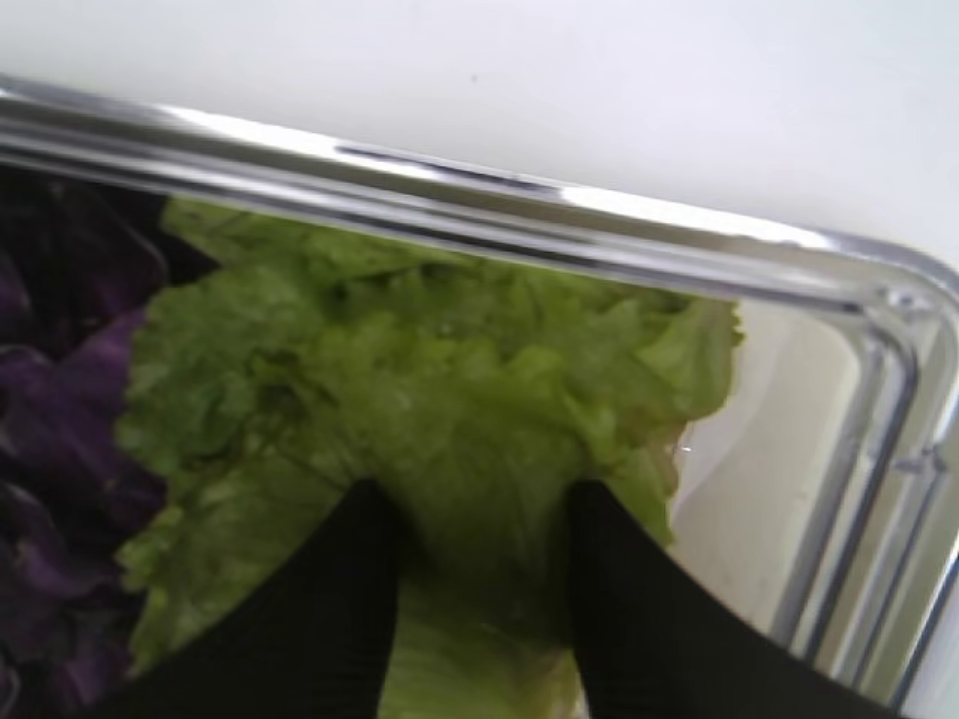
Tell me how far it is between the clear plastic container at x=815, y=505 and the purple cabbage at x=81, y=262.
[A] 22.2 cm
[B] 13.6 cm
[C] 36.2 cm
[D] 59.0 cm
[B] 13.6 cm
